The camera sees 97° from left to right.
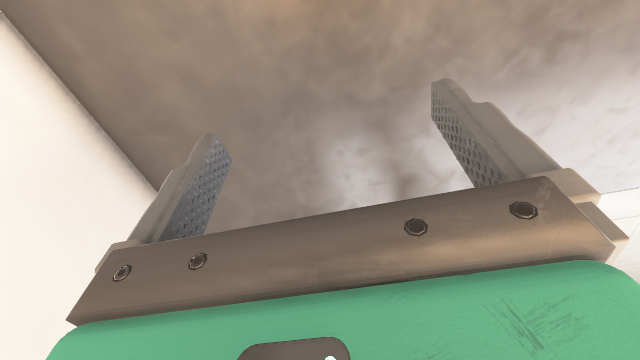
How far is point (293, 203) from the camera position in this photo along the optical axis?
392 millimetres

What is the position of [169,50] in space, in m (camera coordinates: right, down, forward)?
(-0.139, -0.120, 0.262)

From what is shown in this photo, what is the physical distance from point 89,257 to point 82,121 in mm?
142

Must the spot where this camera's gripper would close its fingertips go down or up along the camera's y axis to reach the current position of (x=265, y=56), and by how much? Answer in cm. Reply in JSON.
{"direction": "up", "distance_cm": 8.7}

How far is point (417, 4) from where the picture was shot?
0.789ft

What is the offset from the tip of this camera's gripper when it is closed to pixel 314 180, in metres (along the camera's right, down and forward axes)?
(-0.008, 0.030, 0.215)

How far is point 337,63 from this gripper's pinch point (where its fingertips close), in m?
0.147

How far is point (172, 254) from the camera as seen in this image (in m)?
0.071

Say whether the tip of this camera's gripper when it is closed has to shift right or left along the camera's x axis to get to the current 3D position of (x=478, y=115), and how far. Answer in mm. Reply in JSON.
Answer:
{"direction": "right", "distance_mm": 57}

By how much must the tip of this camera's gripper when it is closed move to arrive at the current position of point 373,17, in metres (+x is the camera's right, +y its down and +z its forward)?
(0.045, -0.112, 0.096)

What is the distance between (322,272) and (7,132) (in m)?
0.318

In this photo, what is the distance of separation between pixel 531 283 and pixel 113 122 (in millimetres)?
378

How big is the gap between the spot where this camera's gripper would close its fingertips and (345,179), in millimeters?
219

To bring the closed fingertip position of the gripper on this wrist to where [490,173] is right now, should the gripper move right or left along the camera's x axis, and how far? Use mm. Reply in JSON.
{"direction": "right", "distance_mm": 52}

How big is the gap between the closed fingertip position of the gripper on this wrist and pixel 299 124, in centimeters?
16.8

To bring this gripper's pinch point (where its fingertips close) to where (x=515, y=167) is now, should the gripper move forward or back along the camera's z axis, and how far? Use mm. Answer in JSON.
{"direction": "back", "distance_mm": 69}

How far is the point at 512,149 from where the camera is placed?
8.6 centimetres

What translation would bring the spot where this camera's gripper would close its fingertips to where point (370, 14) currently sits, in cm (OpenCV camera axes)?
(4.2, -11.4, 9.5)

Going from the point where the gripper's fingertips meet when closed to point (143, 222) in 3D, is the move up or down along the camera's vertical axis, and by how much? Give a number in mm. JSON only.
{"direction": "down", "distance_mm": 45}

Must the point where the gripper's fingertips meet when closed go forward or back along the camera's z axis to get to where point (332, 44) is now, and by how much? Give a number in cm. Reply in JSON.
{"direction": "forward", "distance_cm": 11.0}
